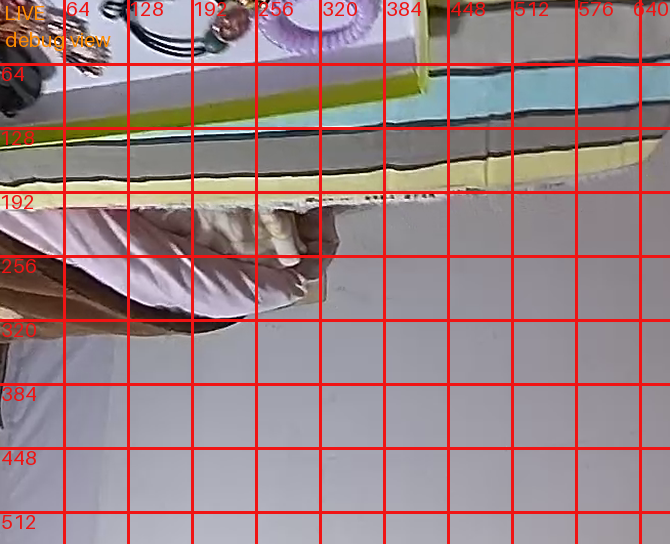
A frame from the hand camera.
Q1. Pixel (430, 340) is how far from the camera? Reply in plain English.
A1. The camera is 138 centimetres from pixel (430, 340).

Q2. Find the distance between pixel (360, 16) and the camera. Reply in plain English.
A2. I'd say 27 centimetres.

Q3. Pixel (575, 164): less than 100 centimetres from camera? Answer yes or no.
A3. yes

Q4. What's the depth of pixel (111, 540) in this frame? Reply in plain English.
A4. Pixel (111, 540) sits about 174 centimetres away.

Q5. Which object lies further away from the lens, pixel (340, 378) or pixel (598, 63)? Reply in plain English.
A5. That would be pixel (340, 378).

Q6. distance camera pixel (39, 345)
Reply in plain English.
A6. Its depth is about 223 centimetres.

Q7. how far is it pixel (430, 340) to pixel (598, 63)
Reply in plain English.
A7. Roughly 108 centimetres in a straight line.

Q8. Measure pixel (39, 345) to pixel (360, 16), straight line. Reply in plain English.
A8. They're about 229 centimetres apart.

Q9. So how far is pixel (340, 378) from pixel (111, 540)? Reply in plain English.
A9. Looks like 93 centimetres.

